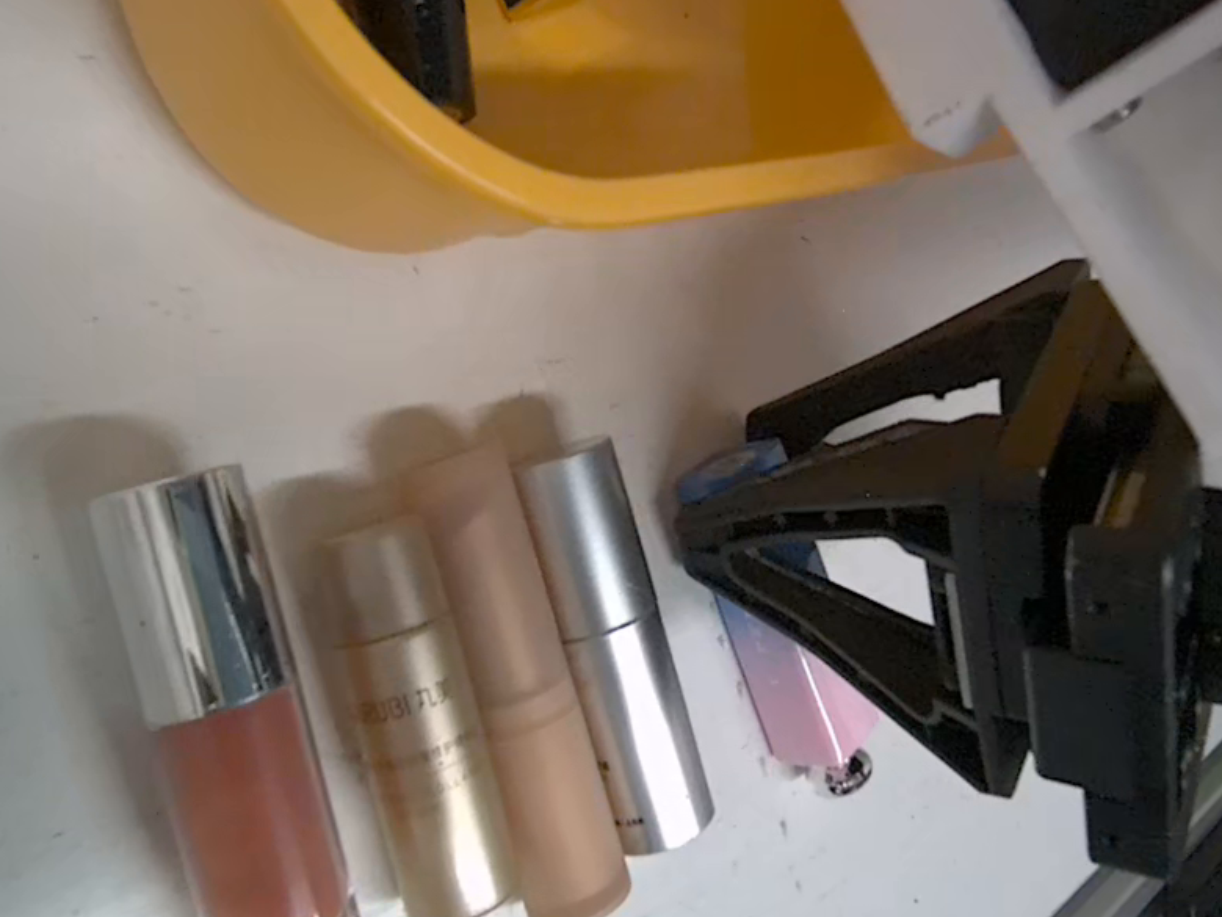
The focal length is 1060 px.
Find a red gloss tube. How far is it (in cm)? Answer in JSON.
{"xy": [243, 745], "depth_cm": 15.4}
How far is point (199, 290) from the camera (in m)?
0.17
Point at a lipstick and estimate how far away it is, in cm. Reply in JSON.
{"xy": [796, 699], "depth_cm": 23.3}
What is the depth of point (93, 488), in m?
0.16
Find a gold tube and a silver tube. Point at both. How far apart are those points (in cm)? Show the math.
Gold tube: at (414, 745), depth ~ 17.6 cm
Silver tube: at (618, 649), depth ~ 20.0 cm
Offset in the image plane ~ 3.6 cm
Depth offset = 20.0 - 17.6 = 2.4 cm
Distance = sqrt(offset in the image plane**2 + depth offset**2) = sqrt(3.6**2 + 2.4**2) = 4.3 cm
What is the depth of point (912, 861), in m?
0.29
